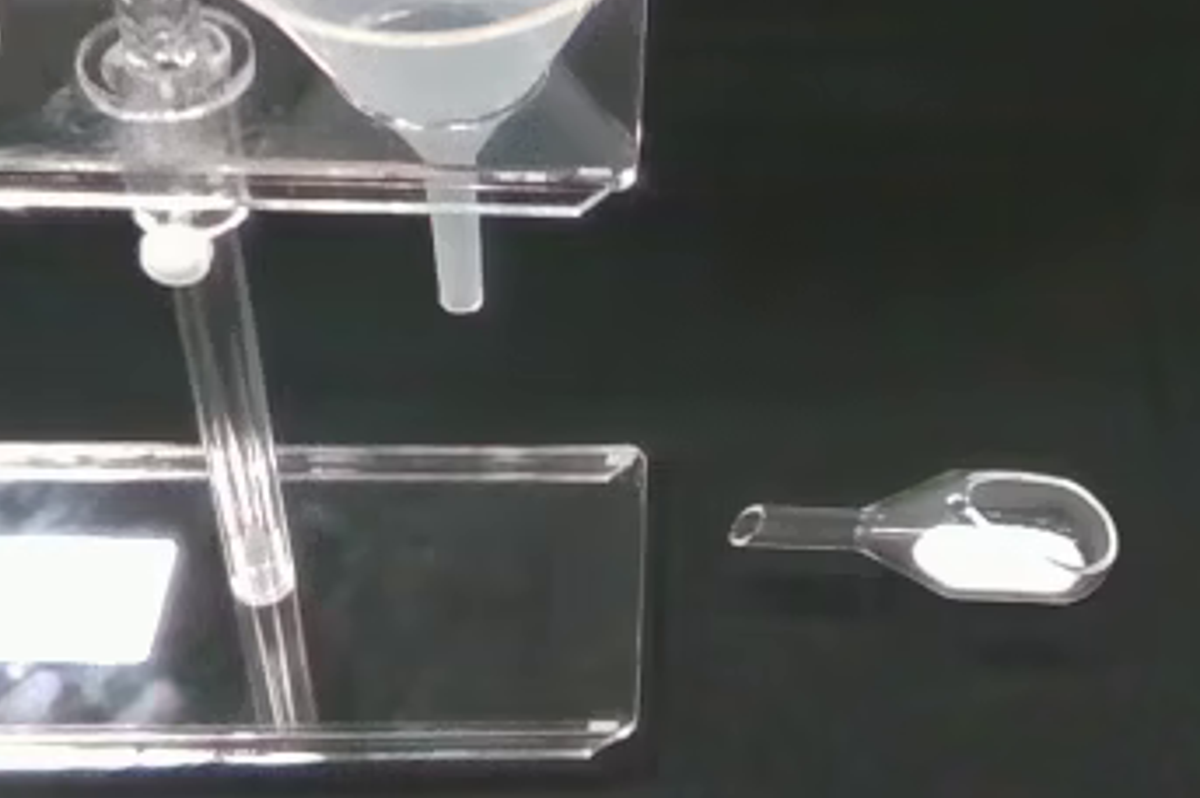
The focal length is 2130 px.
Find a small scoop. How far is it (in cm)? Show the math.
Pixel: (995, 537)
Endpoints: (733, 525), (1117, 541)
Size in pixels = √((1117 − 733)² + (541 − 525)²) = 384 px
Physical size ≈ 10.7 cm
Depth = focal length × physical size / size in pixels = 2130 × 10.7 / 384 = 59.4 cm
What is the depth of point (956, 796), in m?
0.540
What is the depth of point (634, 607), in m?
0.573
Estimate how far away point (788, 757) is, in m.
0.544
